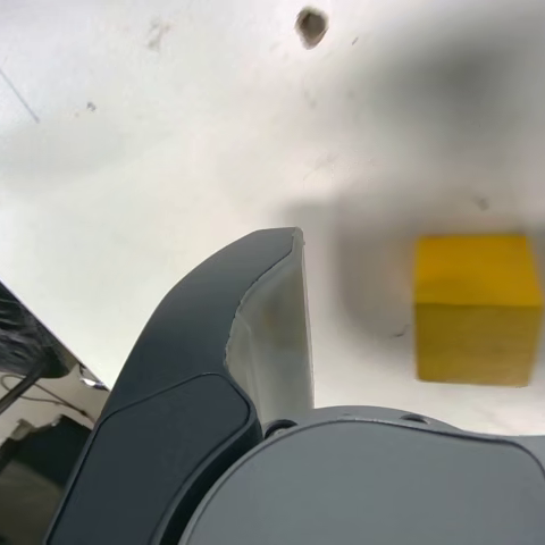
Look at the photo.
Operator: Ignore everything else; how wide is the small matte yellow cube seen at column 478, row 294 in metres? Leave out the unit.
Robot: 0.038
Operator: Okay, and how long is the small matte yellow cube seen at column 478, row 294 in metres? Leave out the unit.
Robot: 0.054
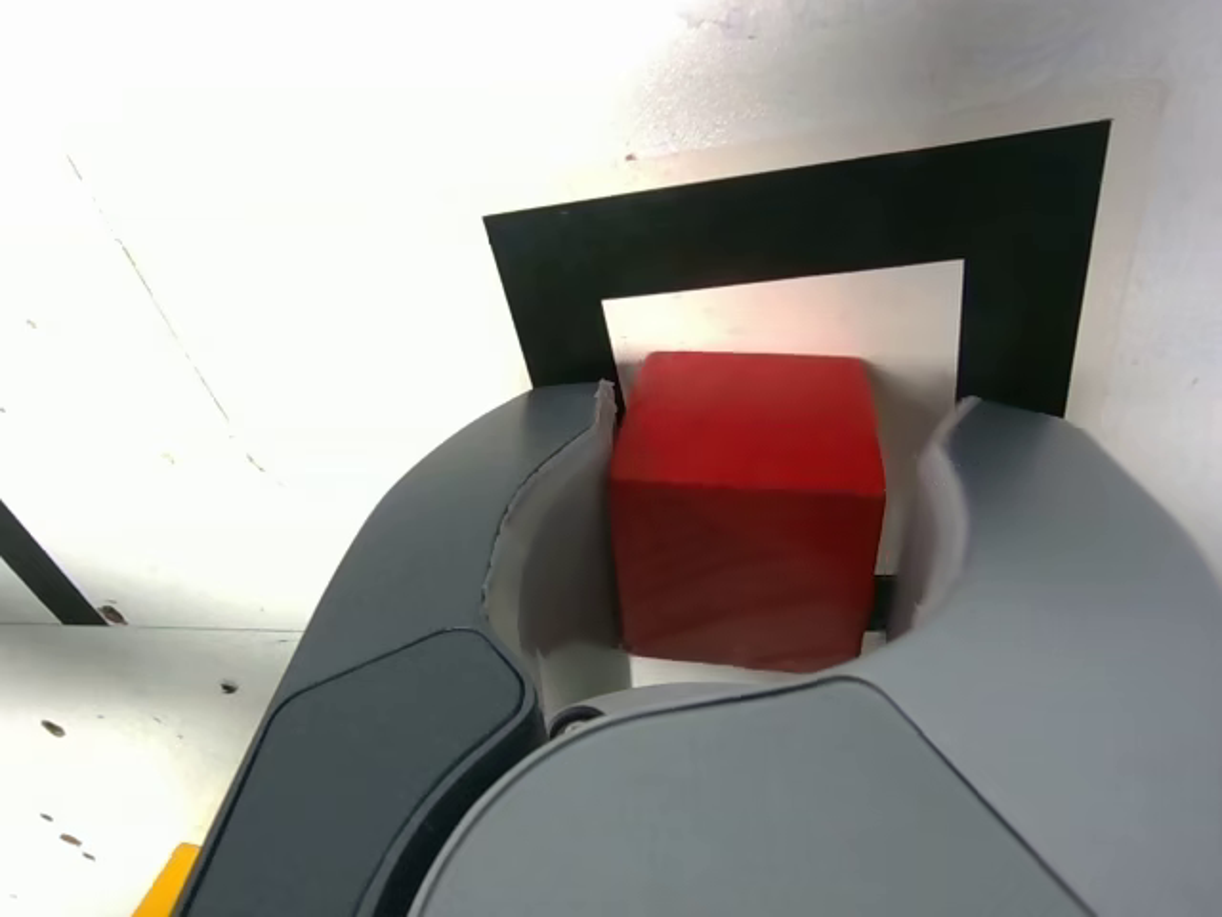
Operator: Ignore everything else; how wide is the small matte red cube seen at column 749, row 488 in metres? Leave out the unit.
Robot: 0.039
